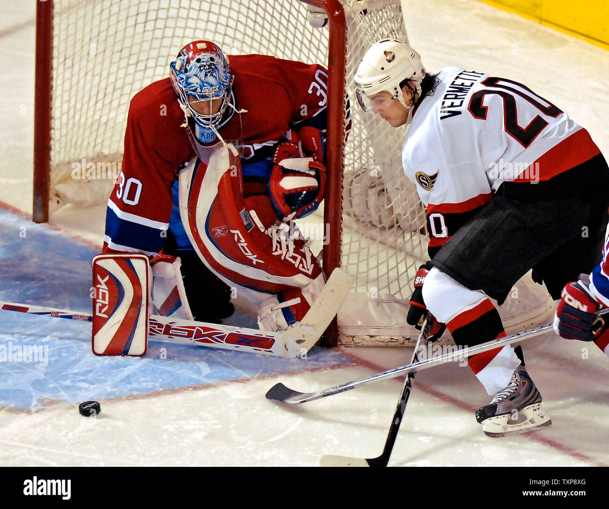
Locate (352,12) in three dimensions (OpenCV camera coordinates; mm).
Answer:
(159, -802, 5270)

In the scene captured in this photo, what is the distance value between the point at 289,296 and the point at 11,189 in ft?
8.20

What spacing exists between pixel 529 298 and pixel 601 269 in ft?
5.38

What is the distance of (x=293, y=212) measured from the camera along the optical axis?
510 cm

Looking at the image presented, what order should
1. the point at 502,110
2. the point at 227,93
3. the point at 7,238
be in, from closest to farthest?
the point at 502,110, the point at 227,93, the point at 7,238

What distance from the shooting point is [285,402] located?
15.0 ft

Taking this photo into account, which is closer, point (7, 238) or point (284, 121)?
point (284, 121)

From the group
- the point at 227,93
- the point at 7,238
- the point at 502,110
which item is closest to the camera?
the point at 502,110

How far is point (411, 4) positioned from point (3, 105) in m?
3.86

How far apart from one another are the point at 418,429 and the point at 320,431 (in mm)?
270

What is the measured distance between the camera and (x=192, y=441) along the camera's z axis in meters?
4.22

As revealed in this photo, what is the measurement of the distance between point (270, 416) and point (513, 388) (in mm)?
691

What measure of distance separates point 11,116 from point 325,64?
312 centimetres

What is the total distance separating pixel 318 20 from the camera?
4.75 metres

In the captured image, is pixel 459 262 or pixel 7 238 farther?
pixel 7 238

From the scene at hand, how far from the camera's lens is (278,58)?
214 inches

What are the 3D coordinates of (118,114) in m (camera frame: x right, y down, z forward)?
(-0.88, -0.66, 7.50)

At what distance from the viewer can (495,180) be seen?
13.7 ft

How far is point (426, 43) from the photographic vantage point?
10328 millimetres

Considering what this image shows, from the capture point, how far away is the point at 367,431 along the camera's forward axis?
437 cm

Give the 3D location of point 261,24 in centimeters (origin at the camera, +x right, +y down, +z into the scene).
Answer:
(-17, -91, 626)

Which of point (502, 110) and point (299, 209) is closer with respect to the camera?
point (502, 110)

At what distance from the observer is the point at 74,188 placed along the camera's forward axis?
695 centimetres
